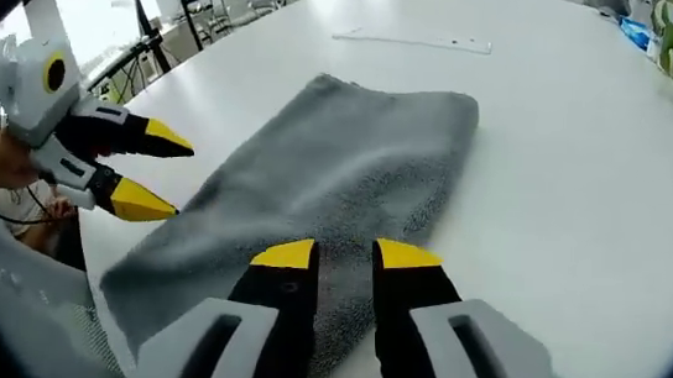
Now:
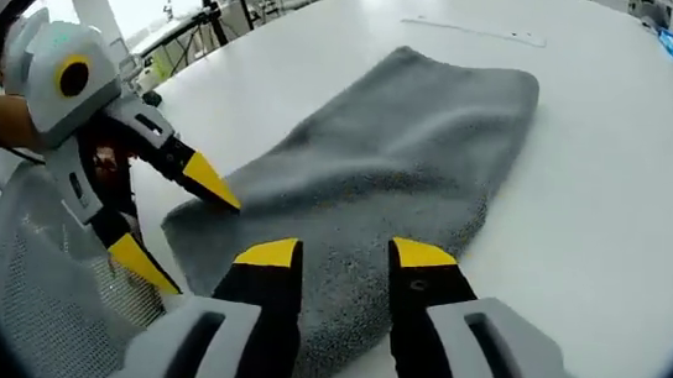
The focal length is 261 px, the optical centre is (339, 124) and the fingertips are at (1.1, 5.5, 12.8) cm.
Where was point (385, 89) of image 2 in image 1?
[301, 127]
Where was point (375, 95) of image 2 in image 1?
[289, 136]
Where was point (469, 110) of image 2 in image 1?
[392, 147]
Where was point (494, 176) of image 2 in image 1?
[422, 222]
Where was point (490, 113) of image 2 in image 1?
[416, 148]
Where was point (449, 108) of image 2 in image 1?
[370, 145]
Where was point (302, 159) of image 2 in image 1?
[210, 218]
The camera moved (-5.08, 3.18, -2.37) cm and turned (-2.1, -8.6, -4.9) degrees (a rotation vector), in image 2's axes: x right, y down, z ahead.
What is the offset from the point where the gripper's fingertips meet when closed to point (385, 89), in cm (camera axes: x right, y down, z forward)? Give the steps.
Same point in image 1: (301, 127)
Lens distortion: small
Without the rotation = (301, 127) rotated by (2.1, 8.6, 4.9) degrees = (341, 116)
Disparity in x = 341 - 385 = -44 px
Pixels from centre = 341 - 339 = 2 px
Depth = (focal length × move right - pixels from centre × move ahead) / disparity = (261 × (-5.08) - 2 × (-2.37)) / (-44) = (-1325.88 - (-4.74)) / (-44) = -1321.14 / (-44) = 30.0 cm
Right of the camera = (x - centre x) × depth / focal length = (385 - 339) × 30.0 / 261 = 5.3 cm
Down from the camera = (y - centre y) × depth / focal length = (89 - 124) × 30.0 / 261 = -4.0 cm
Offset = (right, down, depth) - fingertips = (5.3, -4.0, 30.0) - (1.1, 5.5, 12.8) = (4.2, -9.5, 17.2) cm
Would the fingertips close on that exact spot? no
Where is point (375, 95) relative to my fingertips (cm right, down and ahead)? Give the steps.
Same point in image 1: (289, 136)
Lens distortion: small
Without the rotation = (289, 136) rotated by (2.1, 8.6, 4.9) degrees = (328, 124)
Disparity in x = 328 - 375 = -47 px
Pixels from centre = 328 - 339 = -11 px
Depth = (focal length × move right - pixels from centre × move ahead) / disparity = (261 × (-5.08) - (-11) × (-2.37)) / (-47) = (-1325.88 - 26.07) / (-47) = -1351.95 / (-47) = 28.8 cm
Right of the camera = (x - centre x) × depth / focal length = (375 - 339) × 28.8 / 261 = 4.0 cm
Down from the camera = (y - centre y) × depth / focal length = (95 - 124) × 28.8 / 261 = -3.2 cm
Offset = (right, down, depth) - fingertips = (4.0, -3.2, 28.8) - (1.1, 5.5, 12.8) = (2.9, -8.7, 16.0) cm
Would the fingertips close on that exact spot? no
